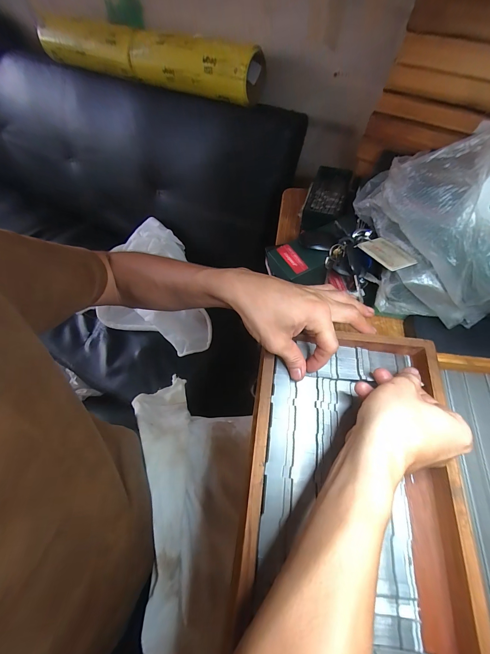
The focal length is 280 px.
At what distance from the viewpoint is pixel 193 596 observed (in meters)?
0.411

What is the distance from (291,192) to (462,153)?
0.325 m

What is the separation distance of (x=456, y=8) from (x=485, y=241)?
0.260m

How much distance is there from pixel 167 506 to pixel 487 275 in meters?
0.532

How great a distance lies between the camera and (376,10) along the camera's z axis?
46.5 centimetres

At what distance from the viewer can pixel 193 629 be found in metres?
0.384

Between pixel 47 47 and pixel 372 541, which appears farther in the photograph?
pixel 47 47

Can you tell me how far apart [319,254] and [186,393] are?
0.514 meters

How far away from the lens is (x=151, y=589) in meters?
0.397

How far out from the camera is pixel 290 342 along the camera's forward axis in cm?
30.4

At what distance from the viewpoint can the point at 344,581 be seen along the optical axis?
0.520 ft

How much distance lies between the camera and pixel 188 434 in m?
0.536

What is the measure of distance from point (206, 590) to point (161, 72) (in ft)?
3.417

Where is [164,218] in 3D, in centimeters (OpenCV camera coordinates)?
(-27.2, -36.5, 94.1)

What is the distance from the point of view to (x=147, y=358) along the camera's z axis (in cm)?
78.5

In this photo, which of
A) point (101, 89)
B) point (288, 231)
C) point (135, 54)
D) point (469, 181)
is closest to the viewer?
point (469, 181)

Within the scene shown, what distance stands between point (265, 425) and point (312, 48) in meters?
0.690

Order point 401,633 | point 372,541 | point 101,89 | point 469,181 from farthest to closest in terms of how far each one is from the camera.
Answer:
point 101,89 > point 469,181 > point 401,633 > point 372,541

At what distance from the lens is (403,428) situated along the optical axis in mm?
222

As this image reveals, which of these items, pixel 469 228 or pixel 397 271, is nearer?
pixel 469 228

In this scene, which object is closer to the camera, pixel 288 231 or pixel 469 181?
pixel 469 181

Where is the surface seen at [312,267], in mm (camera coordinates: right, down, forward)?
(95, -84, 396)

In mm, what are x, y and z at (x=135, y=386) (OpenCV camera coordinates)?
(-304, 165, 772)
